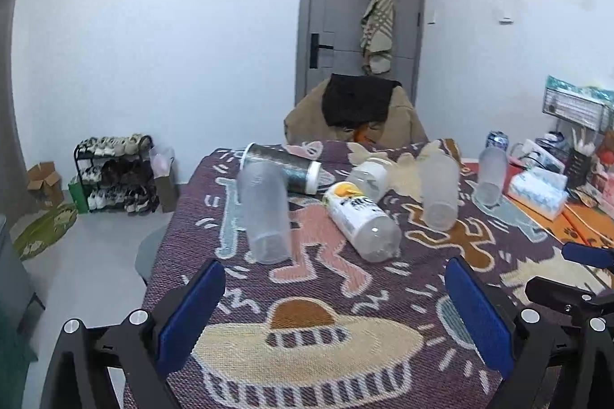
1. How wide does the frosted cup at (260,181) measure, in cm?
roughly 6.1 cm
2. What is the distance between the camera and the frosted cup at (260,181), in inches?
roughly 15.4 in
